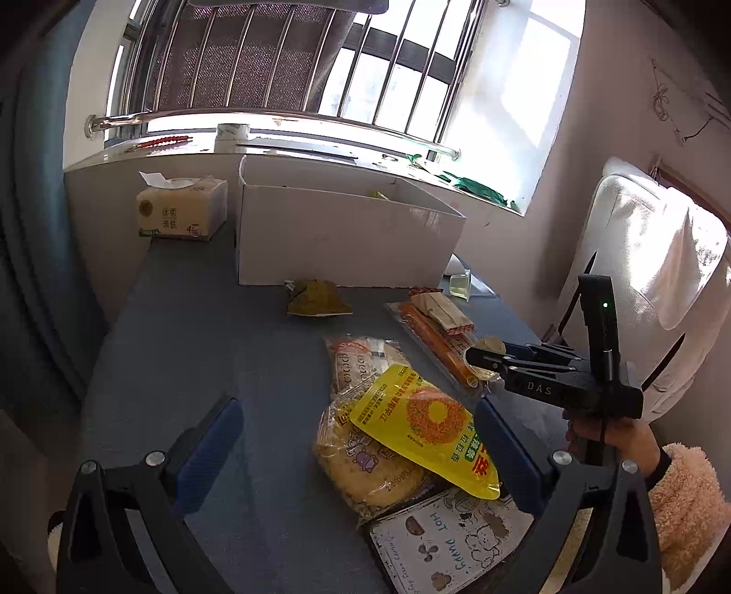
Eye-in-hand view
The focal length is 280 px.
Question: What depth does the camera see point x=404, y=468 at?
Answer: Along the camera's viewing axis, point x=404, y=468 is 0.165 m out.

Question: How much is the distance from point x=455, y=397 to point x=486, y=378?
Answer: Point x=455, y=397 and point x=486, y=378 are 0.042 m apart.

Question: What's the distance to point x=384, y=401 from the camera position?
Answer: The distance from the camera to point x=384, y=401 is 0.188 m.

Question: Point x=291, y=447 or point x=486, y=378: which one is nearer the camera?
Answer: Of point x=486, y=378 and point x=291, y=447, the one nearer the lens is point x=291, y=447.

